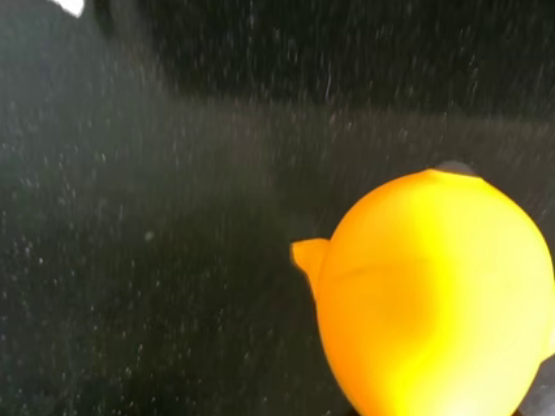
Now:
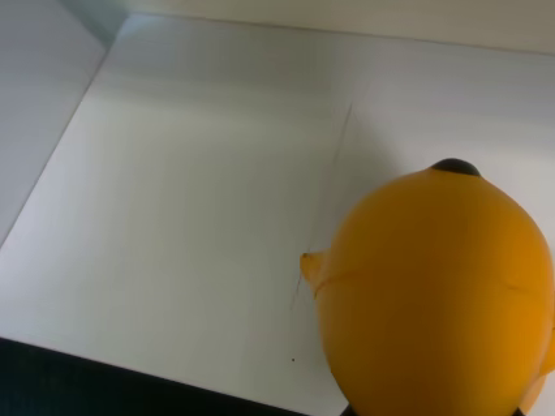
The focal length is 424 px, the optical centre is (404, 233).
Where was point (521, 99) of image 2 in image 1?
out of view
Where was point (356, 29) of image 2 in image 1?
out of view
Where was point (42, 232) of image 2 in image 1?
out of view
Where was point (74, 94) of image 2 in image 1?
out of view
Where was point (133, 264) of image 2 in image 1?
out of view
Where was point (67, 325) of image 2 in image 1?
out of view
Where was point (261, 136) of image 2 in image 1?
out of view
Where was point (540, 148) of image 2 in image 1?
out of view
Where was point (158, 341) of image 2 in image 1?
out of view
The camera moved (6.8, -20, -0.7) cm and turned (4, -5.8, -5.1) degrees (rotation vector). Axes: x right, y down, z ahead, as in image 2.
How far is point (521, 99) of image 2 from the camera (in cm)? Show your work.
Match in image 1: out of view, so can't triangulate
Depth ≈ 21.4 cm
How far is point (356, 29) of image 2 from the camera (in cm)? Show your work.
Match in image 1: out of view, so can't triangulate
Depth ≈ 23.5 cm
